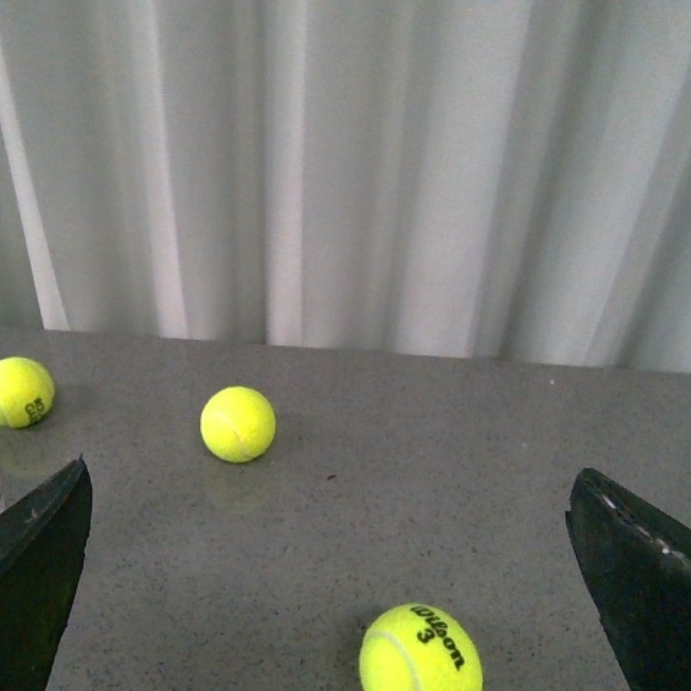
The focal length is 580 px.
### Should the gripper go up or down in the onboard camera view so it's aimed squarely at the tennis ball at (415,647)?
Down

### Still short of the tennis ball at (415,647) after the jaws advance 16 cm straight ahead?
No

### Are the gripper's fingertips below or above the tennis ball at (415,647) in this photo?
Above

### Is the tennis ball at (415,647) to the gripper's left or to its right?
Right

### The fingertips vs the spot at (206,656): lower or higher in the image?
Higher

